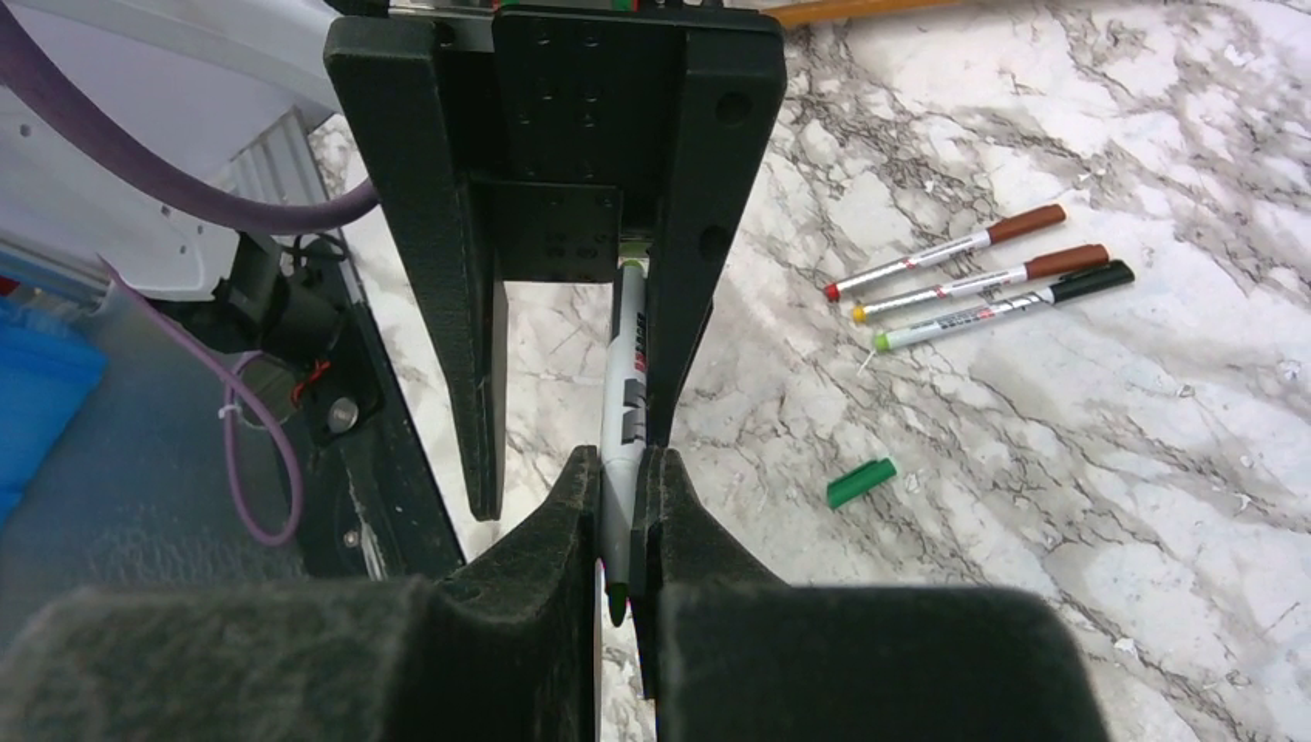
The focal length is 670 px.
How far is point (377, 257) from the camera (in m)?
0.590
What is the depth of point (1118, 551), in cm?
33.3
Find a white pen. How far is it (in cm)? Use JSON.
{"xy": [625, 356], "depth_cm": 16.2}
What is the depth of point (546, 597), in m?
0.068
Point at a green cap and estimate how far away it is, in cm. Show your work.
Location: (875, 472)
Edges: (827, 498), (893, 463)
Size in pixels = sqrt((893 - 827)**2 + (498 - 463)**2) = 75 px
Actual size ~ 4.1 cm
Depth = focal length * actual size / size in pixels = 670 * 4.1 / 75 = 36.6 cm
